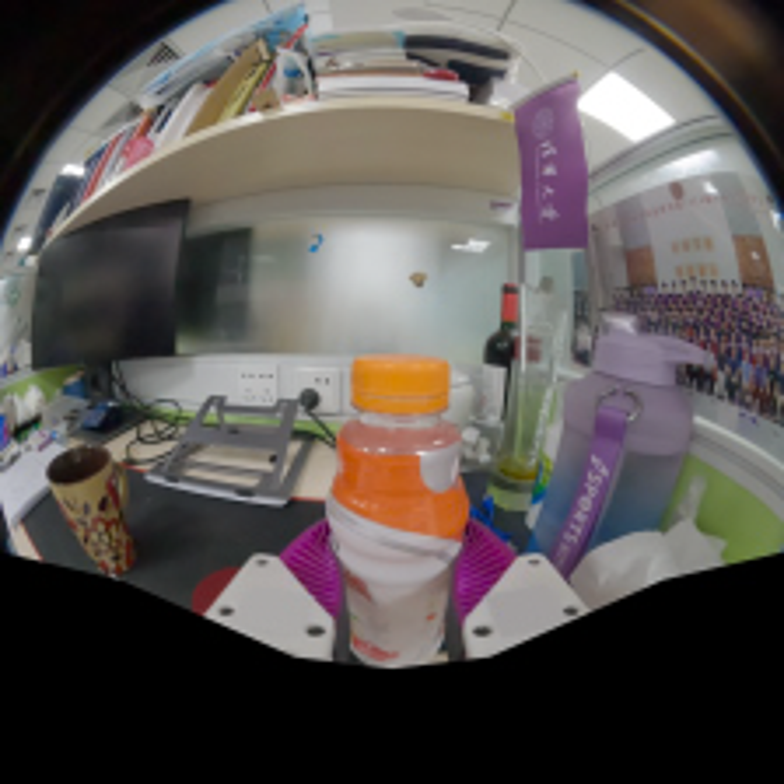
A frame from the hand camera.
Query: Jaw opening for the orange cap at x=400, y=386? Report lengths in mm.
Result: About 17 mm
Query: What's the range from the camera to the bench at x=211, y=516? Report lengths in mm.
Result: About 276 mm
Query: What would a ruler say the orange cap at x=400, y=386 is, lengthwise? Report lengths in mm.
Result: About 32 mm
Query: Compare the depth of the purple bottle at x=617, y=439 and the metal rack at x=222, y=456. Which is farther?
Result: The metal rack
